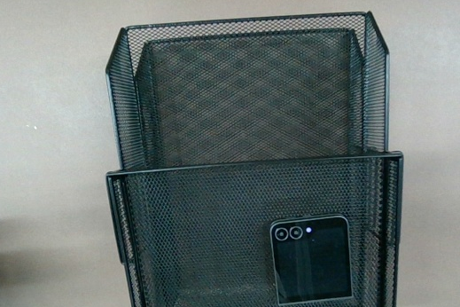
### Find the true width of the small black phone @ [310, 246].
around 7.1 centimeters

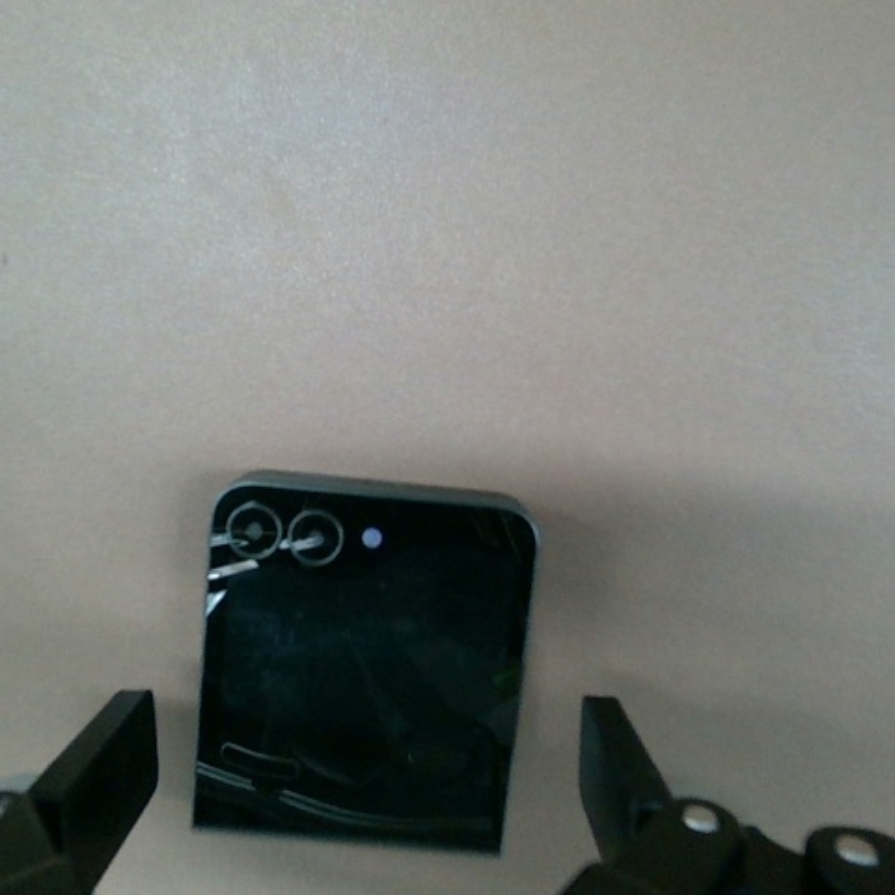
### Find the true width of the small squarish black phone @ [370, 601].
around 6.9 centimeters

